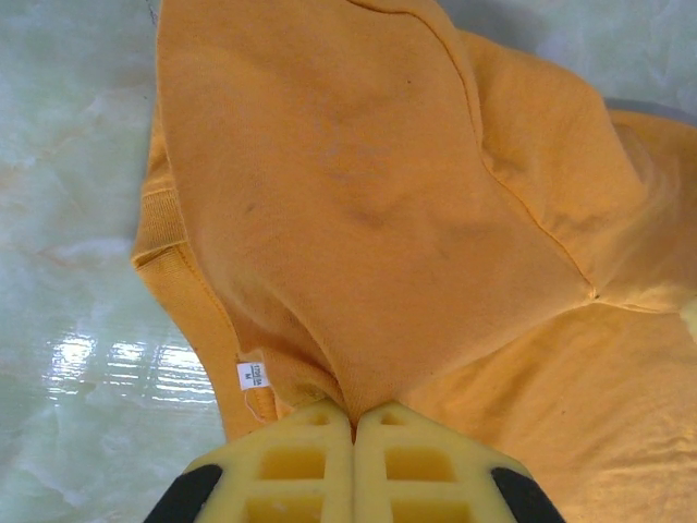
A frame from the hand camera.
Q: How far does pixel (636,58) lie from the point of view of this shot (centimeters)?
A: 21.4
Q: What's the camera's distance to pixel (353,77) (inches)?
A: 5.2
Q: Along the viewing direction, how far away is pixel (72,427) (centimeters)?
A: 18.5
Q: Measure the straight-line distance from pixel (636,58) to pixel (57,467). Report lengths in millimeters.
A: 338
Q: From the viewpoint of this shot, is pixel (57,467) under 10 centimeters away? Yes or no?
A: No.
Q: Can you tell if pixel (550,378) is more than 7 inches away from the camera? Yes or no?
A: Yes.
